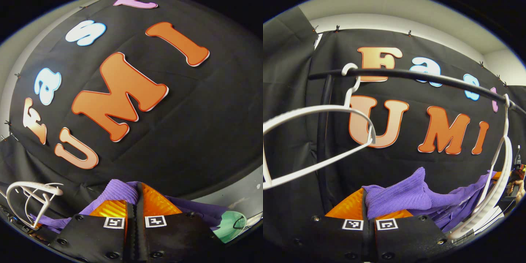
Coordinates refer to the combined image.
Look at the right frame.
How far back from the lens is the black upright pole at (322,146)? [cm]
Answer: Estimated at 18.4 cm.
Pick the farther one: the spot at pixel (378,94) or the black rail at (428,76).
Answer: That would be the spot at pixel (378,94).
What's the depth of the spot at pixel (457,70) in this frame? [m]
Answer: It's 0.653 m away.
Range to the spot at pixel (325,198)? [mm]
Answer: The camera is 192 mm from the spot at pixel (325,198).
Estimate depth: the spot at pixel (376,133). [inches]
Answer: The depth is 24.4 in.
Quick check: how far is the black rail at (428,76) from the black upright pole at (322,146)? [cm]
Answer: It comes to 22.8 cm.
